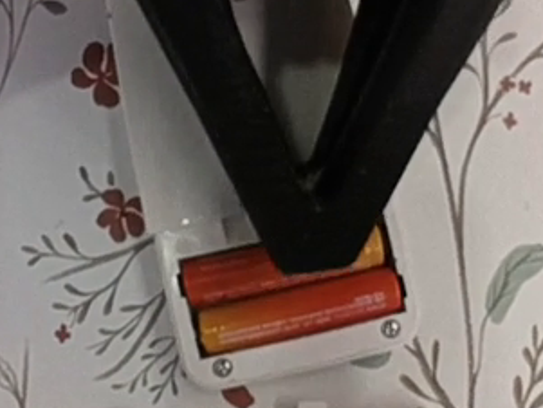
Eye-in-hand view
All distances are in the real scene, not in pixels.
Point [130, 197] to point [89, 0], how far? Round it. Tell me briefly.

Looks like 5cm.

Point [80, 230] — depth? Round it. Tell me briefly.

14cm.

What's the distance from my viewpoint to point [163, 139]? Round it. Tell me briefly.

13cm.

